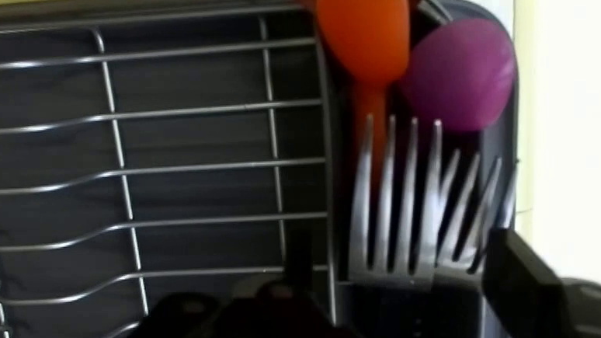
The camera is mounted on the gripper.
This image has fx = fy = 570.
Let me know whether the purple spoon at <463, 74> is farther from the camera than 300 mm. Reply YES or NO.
NO
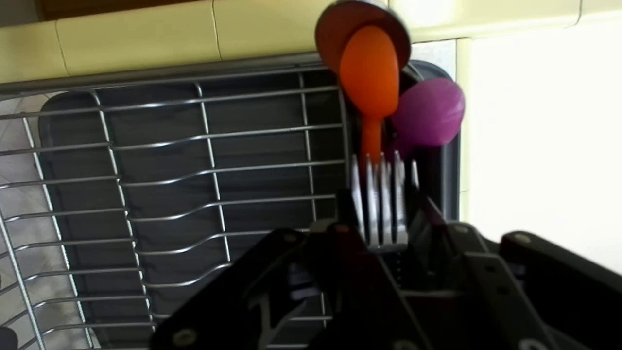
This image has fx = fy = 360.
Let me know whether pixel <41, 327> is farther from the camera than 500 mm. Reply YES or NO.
NO
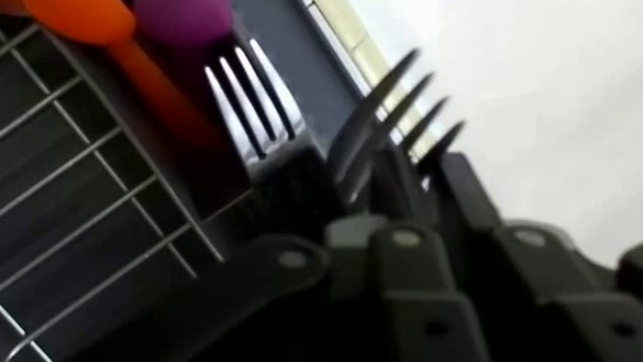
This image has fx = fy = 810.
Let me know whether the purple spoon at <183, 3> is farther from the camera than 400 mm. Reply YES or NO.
NO
